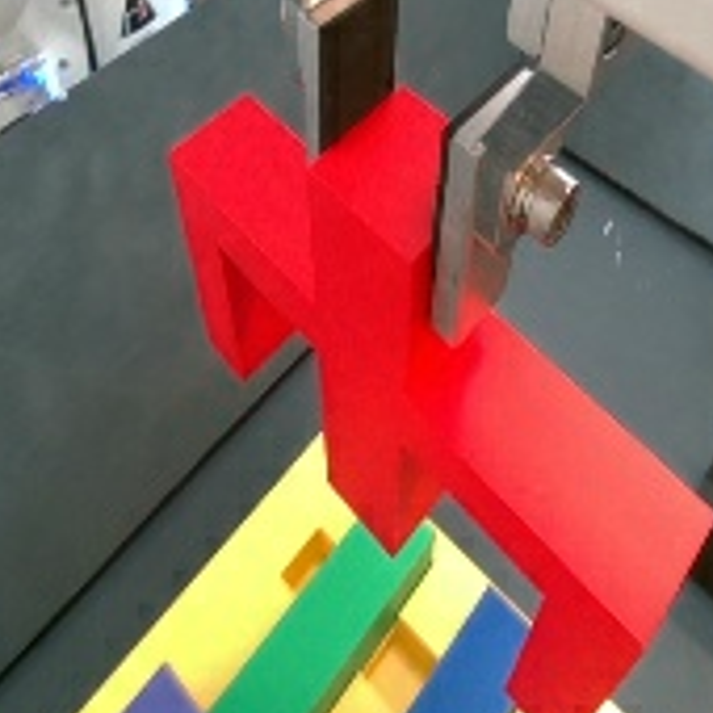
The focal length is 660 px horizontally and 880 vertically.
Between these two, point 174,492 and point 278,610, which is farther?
point 174,492

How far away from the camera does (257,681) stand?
324 millimetres

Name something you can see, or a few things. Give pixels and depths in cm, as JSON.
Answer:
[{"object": "board", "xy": [236, 601], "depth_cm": 37.4}]

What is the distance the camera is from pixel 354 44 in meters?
0.143

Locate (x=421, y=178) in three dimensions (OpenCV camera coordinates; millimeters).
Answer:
(15, -30, 147)

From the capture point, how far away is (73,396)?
1.408 feet

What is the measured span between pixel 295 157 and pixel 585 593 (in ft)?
0.410

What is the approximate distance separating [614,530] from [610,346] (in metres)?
0.416

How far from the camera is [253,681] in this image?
1.063 feet

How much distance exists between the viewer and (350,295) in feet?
0.523

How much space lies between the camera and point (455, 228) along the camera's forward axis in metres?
0.128

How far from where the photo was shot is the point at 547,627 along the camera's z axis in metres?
0.159

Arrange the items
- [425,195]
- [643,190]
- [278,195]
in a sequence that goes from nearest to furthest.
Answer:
1. [425,195]
2. [278,195]
3. [643,190]

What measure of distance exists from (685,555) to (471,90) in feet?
1.755

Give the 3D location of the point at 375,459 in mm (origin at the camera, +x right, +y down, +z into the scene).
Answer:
(6, 23, 192)

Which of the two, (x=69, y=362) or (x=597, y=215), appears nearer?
(x=69, y=362)

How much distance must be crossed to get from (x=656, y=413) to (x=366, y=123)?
41.6 centimetres

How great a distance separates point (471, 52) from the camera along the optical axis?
627 millimetres
